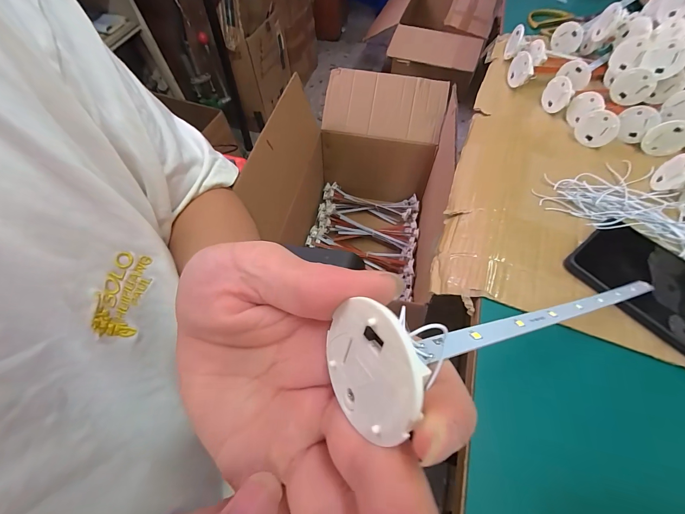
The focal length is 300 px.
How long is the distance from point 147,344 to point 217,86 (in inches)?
51.18

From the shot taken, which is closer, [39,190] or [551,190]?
[39,190]

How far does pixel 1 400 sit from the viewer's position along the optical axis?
144mm

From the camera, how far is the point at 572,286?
26.4 centimetres

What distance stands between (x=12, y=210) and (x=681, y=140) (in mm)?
554

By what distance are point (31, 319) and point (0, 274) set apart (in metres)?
0.026

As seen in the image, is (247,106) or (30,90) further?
(247,106)

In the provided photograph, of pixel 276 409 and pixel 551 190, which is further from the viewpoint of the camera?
pixel 551 190

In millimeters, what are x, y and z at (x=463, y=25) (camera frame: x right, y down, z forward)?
(558, -1070, 1405)

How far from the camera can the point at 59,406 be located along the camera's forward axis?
17.0 cm

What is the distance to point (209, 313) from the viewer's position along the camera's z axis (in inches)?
4.41

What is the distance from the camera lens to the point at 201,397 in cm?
12.6

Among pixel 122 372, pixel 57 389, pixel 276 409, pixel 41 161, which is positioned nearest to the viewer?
pixel 276 409

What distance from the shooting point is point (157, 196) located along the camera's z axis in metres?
0.231

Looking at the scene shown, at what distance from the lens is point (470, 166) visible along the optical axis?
0.353 metres

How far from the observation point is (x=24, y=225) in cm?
14.2

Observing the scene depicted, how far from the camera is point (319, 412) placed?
0.103 meters

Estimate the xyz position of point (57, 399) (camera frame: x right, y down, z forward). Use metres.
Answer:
(-0.158, 0.079, 0.169)

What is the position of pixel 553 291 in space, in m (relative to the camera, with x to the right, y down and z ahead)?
(0.182, 0.030, 0.263)

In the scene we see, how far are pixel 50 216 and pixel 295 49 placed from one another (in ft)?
5.504

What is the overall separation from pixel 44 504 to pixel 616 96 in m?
0.613

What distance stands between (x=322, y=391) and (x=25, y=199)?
0.163 meters

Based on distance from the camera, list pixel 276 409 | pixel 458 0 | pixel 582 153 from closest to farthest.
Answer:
pixel 276 409, pixel 582 153, pixel 458 0
